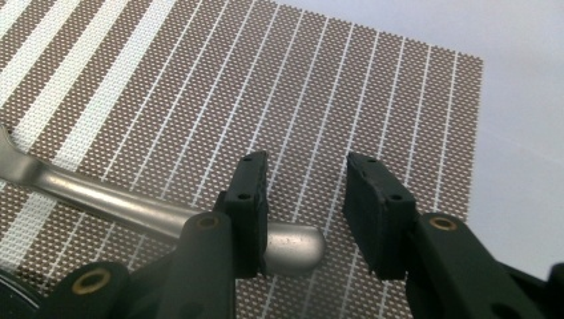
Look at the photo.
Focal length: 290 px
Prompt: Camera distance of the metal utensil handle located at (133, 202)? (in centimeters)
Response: 9.0 centimeters

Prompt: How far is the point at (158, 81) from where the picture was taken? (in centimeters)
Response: 12.9 centimeters

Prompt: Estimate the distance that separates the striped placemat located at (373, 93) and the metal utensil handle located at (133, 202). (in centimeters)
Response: 10.5 centimeters

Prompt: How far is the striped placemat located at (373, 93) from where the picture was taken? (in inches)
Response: 5.1 inches

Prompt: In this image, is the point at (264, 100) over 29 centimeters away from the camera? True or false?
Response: false

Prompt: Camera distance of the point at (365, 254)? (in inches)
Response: 3.2 inches

